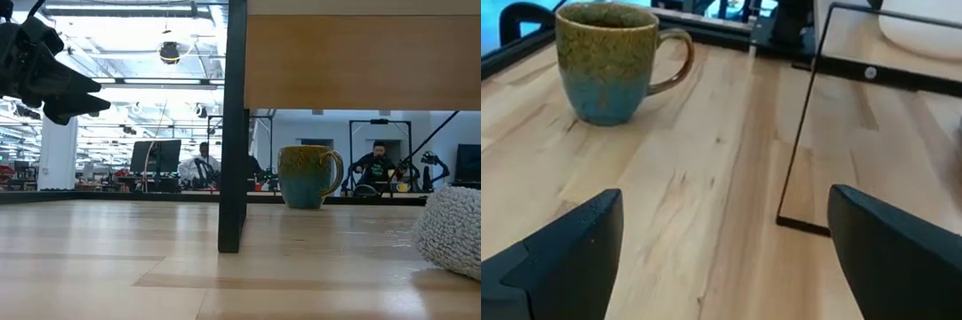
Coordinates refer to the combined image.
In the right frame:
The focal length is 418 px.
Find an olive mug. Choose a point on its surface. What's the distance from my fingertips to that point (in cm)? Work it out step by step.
Where the fingertips would meet: pixel (724, 205), depth: about 11.0 cm
Olive mug: pixel (607, 61), depth: about 40.0 cm
Ahead = object depth - fingertip depth = 40.0 - 11.0 = 29.0 cm
Right of the fingertips: about -8.5 cm
Down from the fingertips: about -8.8 cm
Total distance = sqrt(ahead^2 + right^2 + down^2) = sqrt(29.0^2 + (-8.5)^2 + (-8.8)^2) = 31.5 cm
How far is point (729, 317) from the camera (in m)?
0.269
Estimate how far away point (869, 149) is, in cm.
48.8
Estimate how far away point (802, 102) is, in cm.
58.7
